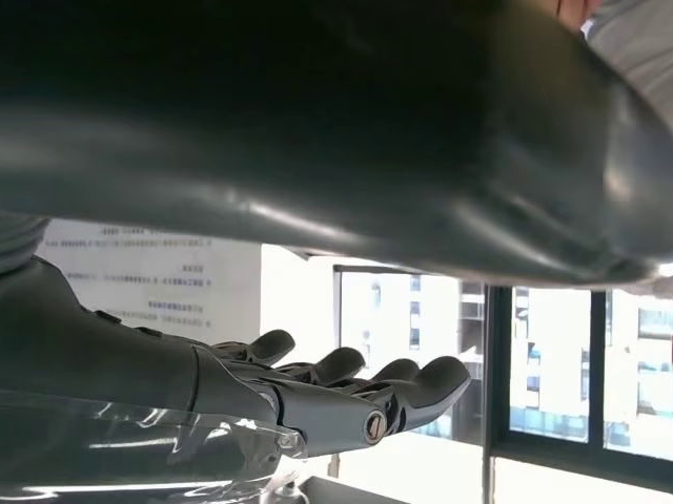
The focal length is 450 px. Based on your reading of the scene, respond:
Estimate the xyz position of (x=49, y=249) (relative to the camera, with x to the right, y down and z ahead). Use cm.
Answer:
(-222.0, -2.0, 350.4)

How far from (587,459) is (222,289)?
271.5 cm

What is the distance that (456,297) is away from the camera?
3506mm

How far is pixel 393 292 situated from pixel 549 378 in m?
1.28

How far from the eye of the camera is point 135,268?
3.30 m

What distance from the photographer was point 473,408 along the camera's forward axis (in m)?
3.37

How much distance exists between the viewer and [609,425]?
302.7cm

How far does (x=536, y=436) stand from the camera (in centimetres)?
312.5

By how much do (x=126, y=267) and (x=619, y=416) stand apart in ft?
11.88

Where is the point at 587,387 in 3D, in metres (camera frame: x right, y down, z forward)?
(1.751, 0.951, 3.108)

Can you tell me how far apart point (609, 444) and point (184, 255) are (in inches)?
126.22

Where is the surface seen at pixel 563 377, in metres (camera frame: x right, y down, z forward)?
(1.606, 0.891, 3.161)

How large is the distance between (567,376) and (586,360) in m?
0.17

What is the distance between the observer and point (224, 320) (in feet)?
10.07

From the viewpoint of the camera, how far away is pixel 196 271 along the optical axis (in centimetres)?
316.8

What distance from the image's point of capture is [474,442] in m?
3.34

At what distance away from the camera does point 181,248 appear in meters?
3.21
